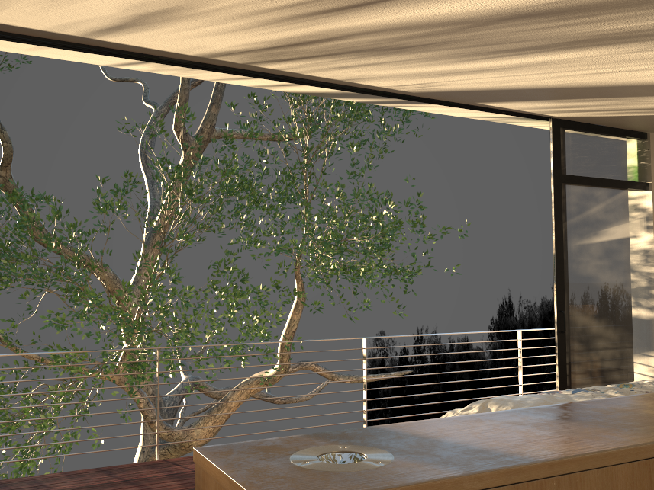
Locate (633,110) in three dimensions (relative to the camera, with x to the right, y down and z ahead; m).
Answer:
(2.07, -0.90, 4.44)

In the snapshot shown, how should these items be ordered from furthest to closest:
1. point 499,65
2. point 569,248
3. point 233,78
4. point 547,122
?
point 547,122 → point 569,248 → point 233,78 → point 499,65

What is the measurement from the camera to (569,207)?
203 inches

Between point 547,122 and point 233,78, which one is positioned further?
point 547,122

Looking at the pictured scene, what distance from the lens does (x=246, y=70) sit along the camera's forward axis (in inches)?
159

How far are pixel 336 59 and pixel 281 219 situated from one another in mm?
5640

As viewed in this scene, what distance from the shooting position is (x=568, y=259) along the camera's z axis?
5.12m

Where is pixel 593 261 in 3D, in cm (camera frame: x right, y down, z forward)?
(210, 13, 523)

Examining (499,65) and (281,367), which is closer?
(499,65)

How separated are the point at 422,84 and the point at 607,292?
8.07 ft

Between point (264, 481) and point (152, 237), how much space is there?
12.5 meters

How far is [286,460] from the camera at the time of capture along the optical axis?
0.90 m

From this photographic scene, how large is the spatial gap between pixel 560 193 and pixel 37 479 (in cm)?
411

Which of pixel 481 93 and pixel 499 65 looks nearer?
pixel 499 65

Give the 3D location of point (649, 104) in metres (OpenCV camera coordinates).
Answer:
(2.02, -0.88, 4.14)

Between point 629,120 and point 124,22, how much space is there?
369 cm

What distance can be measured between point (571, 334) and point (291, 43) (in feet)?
10.6

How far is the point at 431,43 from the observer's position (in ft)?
9.74

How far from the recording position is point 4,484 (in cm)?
418

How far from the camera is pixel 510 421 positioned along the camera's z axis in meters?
1.13

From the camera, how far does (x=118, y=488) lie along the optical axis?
4.05 meters

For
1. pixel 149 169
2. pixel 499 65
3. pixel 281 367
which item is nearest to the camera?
pixel 499 65

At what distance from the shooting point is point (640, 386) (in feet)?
12.9
